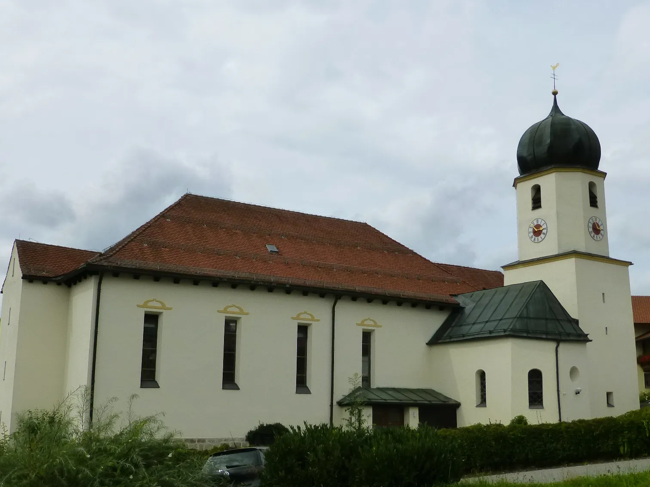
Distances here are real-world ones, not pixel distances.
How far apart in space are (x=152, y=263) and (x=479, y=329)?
11736mm

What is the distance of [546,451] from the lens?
739 inches

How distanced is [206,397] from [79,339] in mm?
4225

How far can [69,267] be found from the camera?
25.6 m

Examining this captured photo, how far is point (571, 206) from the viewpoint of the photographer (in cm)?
2858

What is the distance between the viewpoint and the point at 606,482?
11.6m

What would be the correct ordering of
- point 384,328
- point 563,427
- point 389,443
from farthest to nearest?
point 384,328
point 563,427
point 389,443

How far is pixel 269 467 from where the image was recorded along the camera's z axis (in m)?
12.6

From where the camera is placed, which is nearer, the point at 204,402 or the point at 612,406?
the point at 204,402

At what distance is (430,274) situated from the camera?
30564 mm

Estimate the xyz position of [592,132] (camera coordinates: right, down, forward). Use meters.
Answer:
(10.57, -4.39, 29.65)

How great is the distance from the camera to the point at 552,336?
1001 inches

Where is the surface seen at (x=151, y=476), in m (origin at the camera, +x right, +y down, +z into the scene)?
(-2.17, 2.93, 9.43)

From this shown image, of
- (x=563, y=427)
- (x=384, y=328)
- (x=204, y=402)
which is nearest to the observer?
(x=563, y=427)

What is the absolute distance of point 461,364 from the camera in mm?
27139

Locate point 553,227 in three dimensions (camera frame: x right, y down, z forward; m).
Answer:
(8.67, -0.61, 28.55)

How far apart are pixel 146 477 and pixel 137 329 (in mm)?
13691

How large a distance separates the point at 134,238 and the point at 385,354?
9.88 m

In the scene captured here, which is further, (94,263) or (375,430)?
(94,263)

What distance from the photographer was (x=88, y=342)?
21945 mm

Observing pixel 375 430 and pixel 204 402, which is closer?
pixel 375 430

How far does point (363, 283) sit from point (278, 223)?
13.4 ft

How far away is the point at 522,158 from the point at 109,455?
24.1 meters
